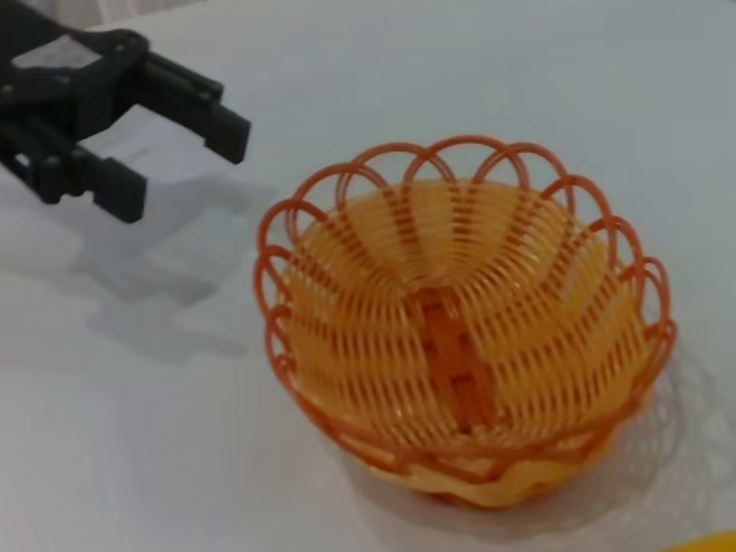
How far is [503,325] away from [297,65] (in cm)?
32.1

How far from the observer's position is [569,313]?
0.317m

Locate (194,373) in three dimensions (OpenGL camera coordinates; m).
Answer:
(-0.064, -0.036, -0.347)

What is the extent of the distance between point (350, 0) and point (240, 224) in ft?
1.042

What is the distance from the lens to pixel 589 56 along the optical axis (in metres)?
0.551

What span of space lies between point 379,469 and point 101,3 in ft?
5.596

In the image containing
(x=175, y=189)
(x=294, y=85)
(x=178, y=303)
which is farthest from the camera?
(x=294, y=85)

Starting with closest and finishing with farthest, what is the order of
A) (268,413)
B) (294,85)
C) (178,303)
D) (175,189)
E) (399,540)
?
1. (399,540)
2. (268,413)
3. (178,303)
4. (175,189)
5. (294,85)

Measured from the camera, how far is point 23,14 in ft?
1.263

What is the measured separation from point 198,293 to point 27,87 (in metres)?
0.104

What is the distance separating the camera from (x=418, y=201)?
378 mm

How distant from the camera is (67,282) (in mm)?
414

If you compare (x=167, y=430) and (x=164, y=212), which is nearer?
(x=167, y=430)

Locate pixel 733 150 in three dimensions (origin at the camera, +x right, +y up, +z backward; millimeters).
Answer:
(170, 58, -435)

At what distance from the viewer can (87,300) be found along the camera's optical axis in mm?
399

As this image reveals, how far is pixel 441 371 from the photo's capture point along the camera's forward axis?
318 millimetres

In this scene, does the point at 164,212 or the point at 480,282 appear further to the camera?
the point at 164,212

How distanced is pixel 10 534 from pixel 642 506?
19.1cm

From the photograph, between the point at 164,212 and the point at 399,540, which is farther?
the point at 164,212

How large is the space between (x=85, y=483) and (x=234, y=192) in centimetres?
19.2

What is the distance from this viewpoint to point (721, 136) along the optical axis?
448 mm

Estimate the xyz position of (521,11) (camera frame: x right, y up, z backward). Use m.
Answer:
(0.103, 0.177, -0.630)

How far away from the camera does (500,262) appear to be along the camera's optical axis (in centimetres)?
35.6
